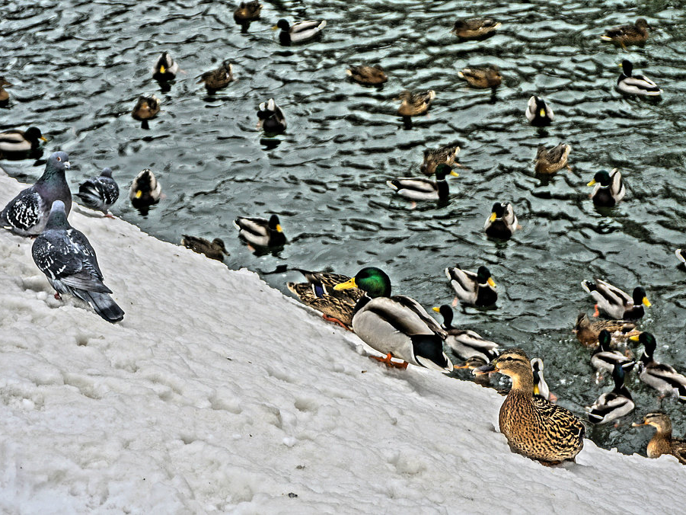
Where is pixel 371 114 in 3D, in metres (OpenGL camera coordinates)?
(0.56, 2.83, -16.49)

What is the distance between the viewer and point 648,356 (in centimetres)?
1095

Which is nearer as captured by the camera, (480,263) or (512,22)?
(480,263)

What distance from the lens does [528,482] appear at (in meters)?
6.49

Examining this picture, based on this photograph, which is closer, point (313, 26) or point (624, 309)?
point (624, 309)

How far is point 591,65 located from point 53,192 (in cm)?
1218

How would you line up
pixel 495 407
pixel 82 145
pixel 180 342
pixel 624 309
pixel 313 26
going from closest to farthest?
pixel 180 342 → pixel 495 407 → pixel 624 309 → pixel 82 145 → pixel 313 26

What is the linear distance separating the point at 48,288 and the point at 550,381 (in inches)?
258

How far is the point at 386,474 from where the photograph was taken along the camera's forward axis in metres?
5.81

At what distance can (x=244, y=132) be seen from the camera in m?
16.3

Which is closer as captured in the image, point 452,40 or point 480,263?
point 480,263

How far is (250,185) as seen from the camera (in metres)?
14.9

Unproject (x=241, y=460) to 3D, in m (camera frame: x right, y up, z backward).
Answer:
(-0.64, -1.29, -5.30)

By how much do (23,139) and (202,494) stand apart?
12.5 metres

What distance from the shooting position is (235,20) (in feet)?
65.7

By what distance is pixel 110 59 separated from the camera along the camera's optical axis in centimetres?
1874

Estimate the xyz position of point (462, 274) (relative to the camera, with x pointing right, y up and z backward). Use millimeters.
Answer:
(1756, -252, -12184)

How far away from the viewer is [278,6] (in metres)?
20.6

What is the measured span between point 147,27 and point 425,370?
13.8m

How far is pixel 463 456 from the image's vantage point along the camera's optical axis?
21.9 feet

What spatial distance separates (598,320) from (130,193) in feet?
26.6

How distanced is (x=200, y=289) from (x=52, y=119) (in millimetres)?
9343

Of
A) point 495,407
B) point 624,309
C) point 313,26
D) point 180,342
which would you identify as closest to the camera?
point 180,342
